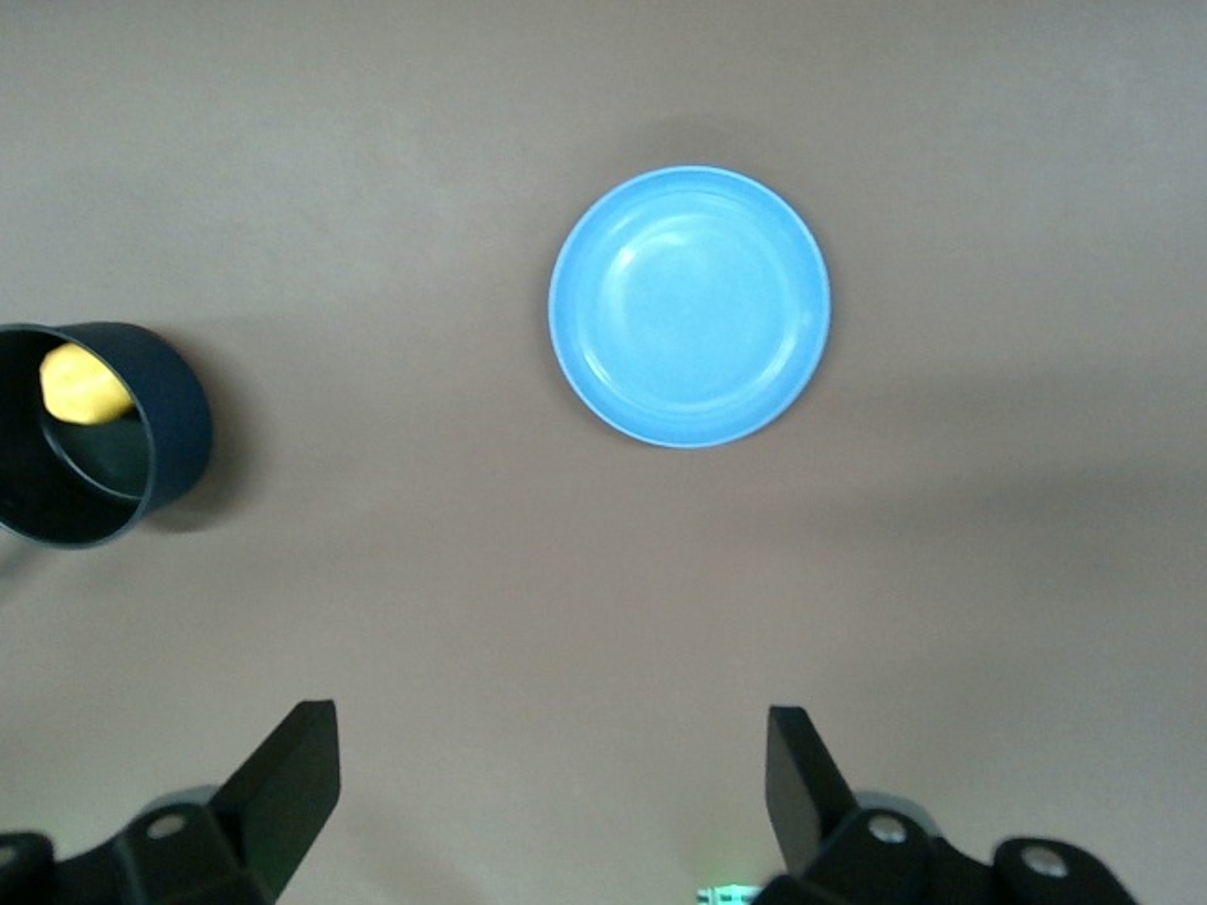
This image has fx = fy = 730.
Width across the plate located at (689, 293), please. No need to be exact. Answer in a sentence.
The span of the plate located at (689, 293) from edge to edge is 8 inches.

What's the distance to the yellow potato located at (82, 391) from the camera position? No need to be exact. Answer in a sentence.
The yellow potato located at (82, 391) appears at a camera distance of 22 inches.

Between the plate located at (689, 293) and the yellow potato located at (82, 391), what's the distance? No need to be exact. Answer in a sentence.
The yellow potato located at (82, 391) lies at a distance from the plate located at (689, 293) of about 18 inches.

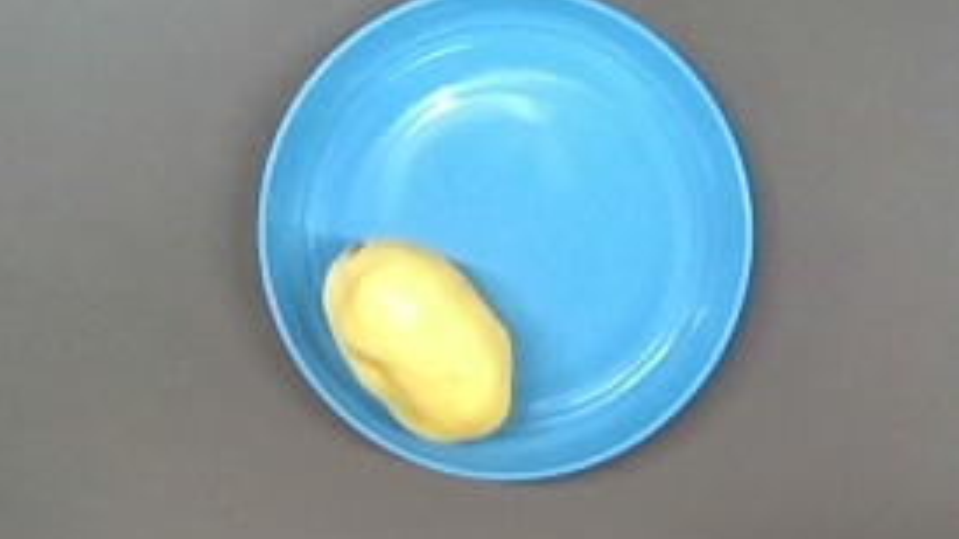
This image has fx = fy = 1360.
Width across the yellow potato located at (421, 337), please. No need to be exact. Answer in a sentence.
The span of the yellow potato located at (421, 337) from edge to edge is 2 inches.

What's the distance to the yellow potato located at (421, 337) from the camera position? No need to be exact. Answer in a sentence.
The yellow potato located at (421, 337) appears at a camera distance of 20 inches.

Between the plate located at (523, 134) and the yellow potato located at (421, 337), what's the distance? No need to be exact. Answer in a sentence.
The yellow potato located at (421, 337) lies at a distance from the plate located at (523, 134) of about 4 inches.

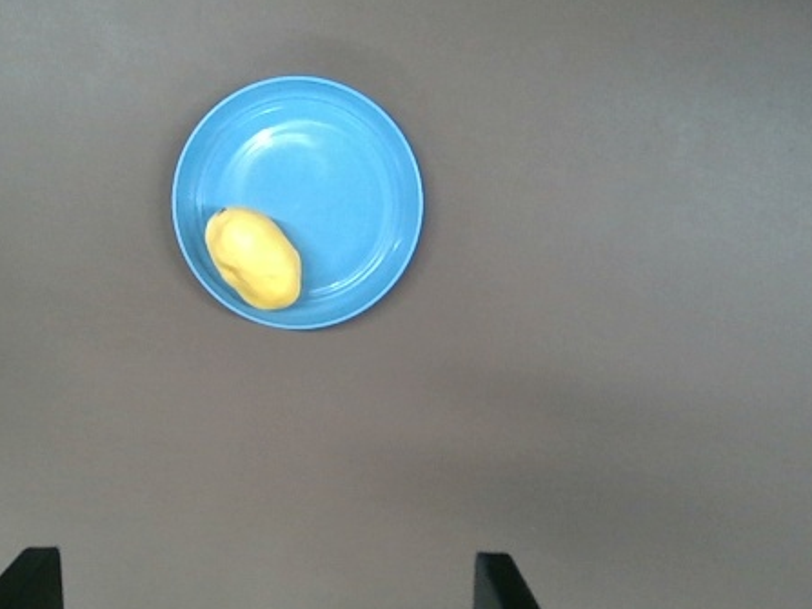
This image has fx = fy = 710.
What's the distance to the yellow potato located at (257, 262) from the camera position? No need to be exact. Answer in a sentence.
The yellow potato located at (257, 262) appears at a camera distance of 21 inches.

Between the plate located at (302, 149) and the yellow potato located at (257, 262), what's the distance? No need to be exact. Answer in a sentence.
The yellow potato located at (257, 262) lies at a distance from the plate located at (302, 149) of about 4 inches.

